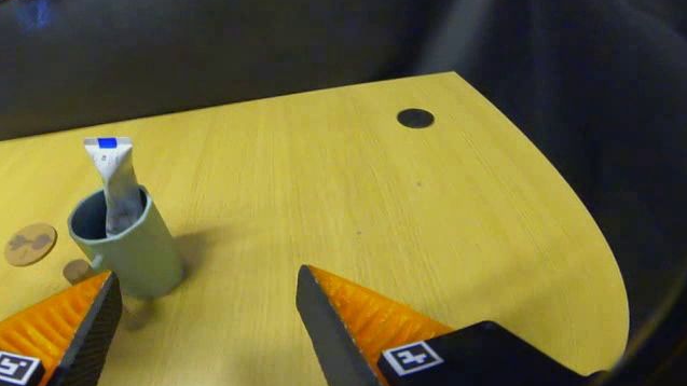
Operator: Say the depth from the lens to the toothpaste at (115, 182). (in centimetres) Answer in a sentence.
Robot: The depth is 21.5 cm.
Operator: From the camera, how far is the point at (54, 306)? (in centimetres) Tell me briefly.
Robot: About 9.0 cm.
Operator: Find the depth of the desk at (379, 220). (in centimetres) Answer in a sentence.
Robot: It's 34.9 cm away.
